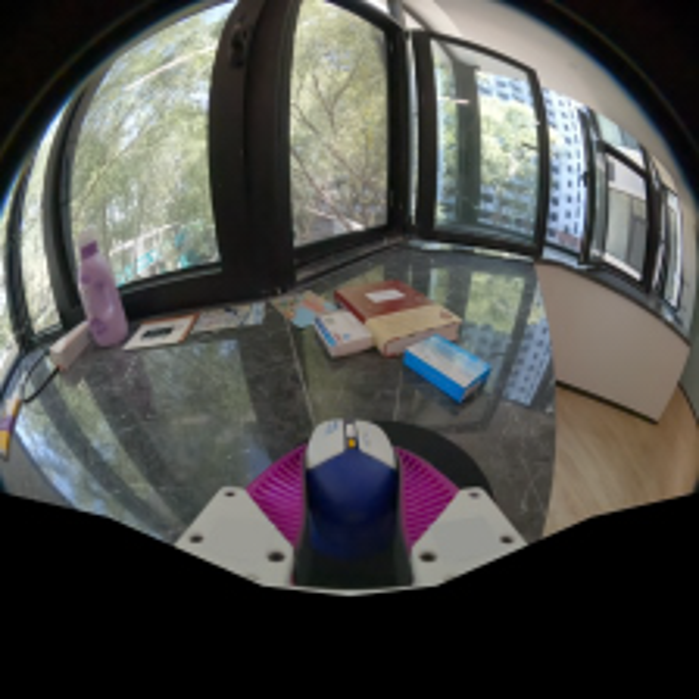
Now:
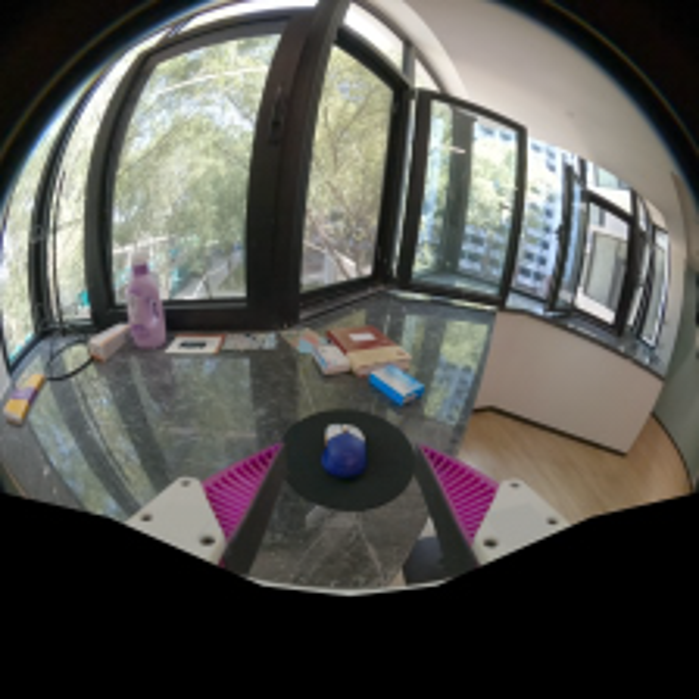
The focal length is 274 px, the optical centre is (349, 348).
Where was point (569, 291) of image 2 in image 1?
[597, 245]
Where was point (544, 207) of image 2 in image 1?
[564, 154]
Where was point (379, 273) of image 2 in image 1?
[394, 221]
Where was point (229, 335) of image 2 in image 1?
[203, 313]
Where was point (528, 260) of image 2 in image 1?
[557, 208]
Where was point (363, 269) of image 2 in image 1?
[376, 219]
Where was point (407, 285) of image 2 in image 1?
[430, 234]
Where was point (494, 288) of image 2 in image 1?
[528, 237]
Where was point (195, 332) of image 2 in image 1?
[162, 316]
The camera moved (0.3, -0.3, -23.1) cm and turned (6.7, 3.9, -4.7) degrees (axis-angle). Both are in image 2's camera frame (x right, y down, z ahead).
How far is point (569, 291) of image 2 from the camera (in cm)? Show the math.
In image 1: (597, 245)
Lens distortion: too large to triangulate
Depth: about 154.2 cm
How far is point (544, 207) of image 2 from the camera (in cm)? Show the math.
In image 1: (564, 154)
Lens distortion: too large to triangulate
Depth: about 121.9 cm
